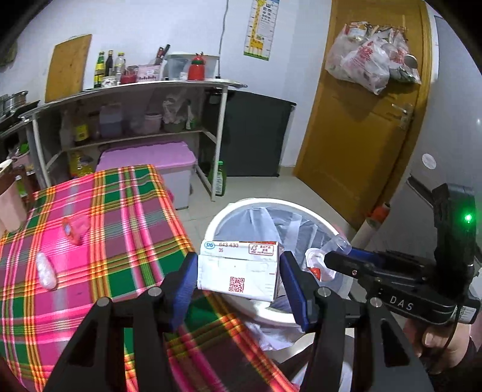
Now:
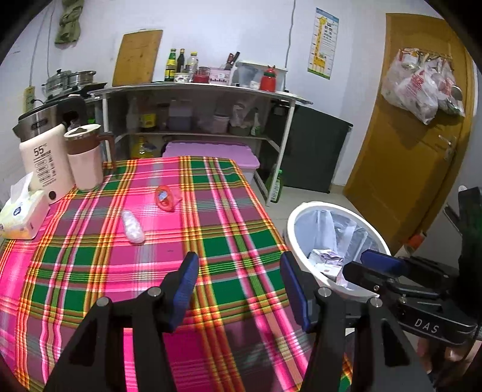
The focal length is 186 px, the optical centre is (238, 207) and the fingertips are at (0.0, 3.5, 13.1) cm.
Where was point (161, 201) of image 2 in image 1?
[68, 235]
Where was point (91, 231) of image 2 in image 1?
[19, 279]
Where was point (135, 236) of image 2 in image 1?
[45, 283]
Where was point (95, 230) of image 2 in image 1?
[21, 278]
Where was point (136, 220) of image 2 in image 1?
[47, 263]
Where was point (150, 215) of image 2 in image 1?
[62, 253]
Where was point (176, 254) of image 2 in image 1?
[84, 297]
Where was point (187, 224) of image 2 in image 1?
[93, 258]
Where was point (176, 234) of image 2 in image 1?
[84, 272]
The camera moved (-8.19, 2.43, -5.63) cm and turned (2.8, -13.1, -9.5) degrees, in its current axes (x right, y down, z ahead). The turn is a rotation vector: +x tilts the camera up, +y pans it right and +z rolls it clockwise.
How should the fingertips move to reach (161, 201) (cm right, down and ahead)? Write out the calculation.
In image 1: (68, 235)
Lens distortion: too large to triangulate
Depth: about 30.2 cm
Right of the camera: about -13.2 cm
Down from the camera: about -1.1 cm
From the fingertips = (right, down, depth) - fingertips = (-13.2, -1.1, 30.2) - (0.0, 3.5, 13.1) = (-13.2, -4.6, 17.1) cm
Would closing now pinch that exact spot? no
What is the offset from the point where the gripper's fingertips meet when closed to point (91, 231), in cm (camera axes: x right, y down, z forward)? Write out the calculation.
In image 1: (19, 279)
Lens distortion: too large to triangulate
Depth: about 23.4 cm
Right of the camera: about -24.3 cm
Down from the camera: about 3.9 cm
From the fingertips = (right, down, depth) - fingertips = (-24.3, 3.9, 23.4) - (0.0, 3.5, 13.1) = (-24.3, 0.4, 10.3) cm
Would closing now pinch that exact spot? no
